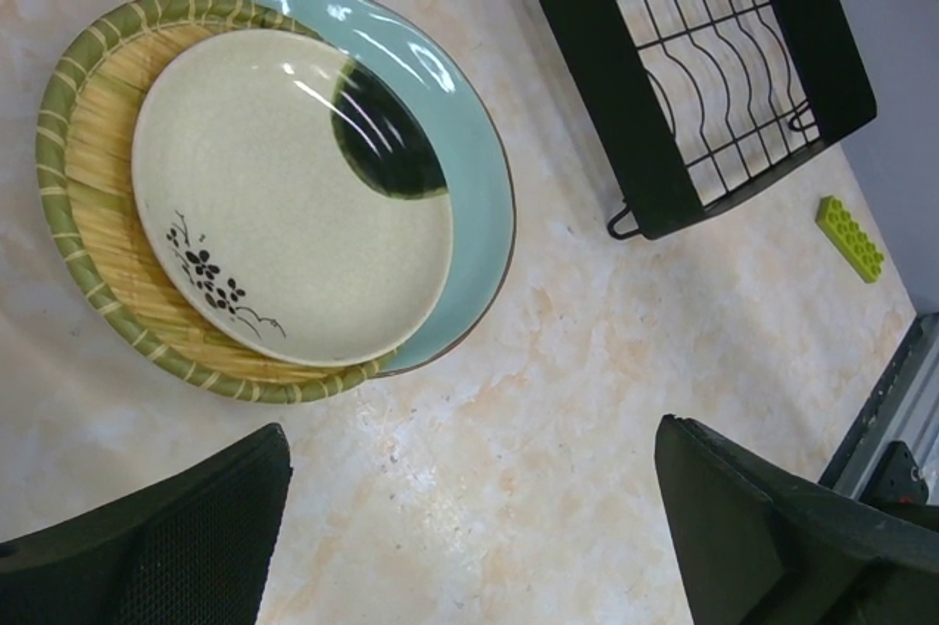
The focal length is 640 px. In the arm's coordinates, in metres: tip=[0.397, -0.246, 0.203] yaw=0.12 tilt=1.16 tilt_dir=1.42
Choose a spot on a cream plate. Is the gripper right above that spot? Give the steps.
Cream plate: at (290, 190)
Going straight down, the gripper lands at: (284, 463)
Offset right in the picture: about -0.014 m
Offset up in the picture: about 0.123 m
Picture right, in the arm's axes = (cos(yaw), sin(yaw)) = (cos(0.12), sin(0.12)) = (0.993, 0.120)
Picture up, in the arm's axes = (-sin(yaw), cos(yaw)) = (-0.120, 0.993)
Move = offset right * picture right + offset up * picture up = -0.014 * (0.993, 0.120) + 0.123 * (-0.120, 0.993) = (-0.029, 0.120) m
Goal = tip + move = (0.397, -0.246) + (-0.029, 0.120) = (0.368, -0.126) m
Length of the move = sqrt((-0.029)^2 + 0.120^2) = 0.123 m
Lined up (within 0.02 m)? 0.123 >= 0.02, so no
